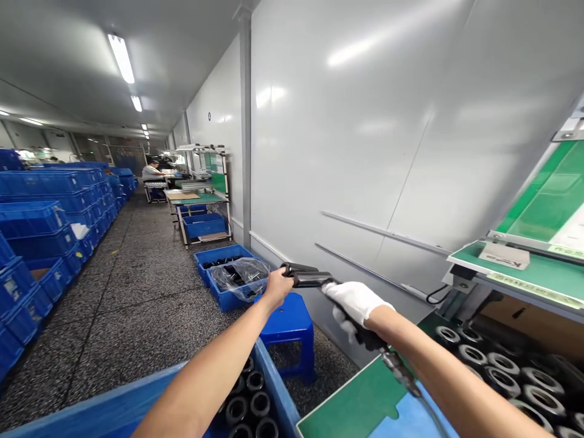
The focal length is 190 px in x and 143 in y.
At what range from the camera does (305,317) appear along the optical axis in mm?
968

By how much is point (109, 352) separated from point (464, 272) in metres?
2.09

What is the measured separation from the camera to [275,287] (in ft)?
1.52

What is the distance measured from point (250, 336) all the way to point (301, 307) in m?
0.79

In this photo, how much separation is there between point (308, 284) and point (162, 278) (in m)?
2.24

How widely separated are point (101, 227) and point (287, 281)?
401.4cm

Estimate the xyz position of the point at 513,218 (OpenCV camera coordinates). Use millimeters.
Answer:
(585, -3, 530)

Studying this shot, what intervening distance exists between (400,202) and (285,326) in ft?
3.15

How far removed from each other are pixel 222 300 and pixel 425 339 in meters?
1.65

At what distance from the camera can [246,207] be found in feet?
6.94

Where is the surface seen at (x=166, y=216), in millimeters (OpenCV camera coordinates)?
(-2900, -75, 4201)

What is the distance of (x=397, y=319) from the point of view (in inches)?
10.13

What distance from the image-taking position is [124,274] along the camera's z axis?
2.13m

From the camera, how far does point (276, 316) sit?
1010 millimetres

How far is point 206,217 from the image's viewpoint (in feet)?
9.37

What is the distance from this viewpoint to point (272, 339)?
92.5 cm

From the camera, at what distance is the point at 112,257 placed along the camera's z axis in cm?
252.7

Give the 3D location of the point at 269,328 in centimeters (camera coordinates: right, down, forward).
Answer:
(-11.5, 73.4, 94.8)
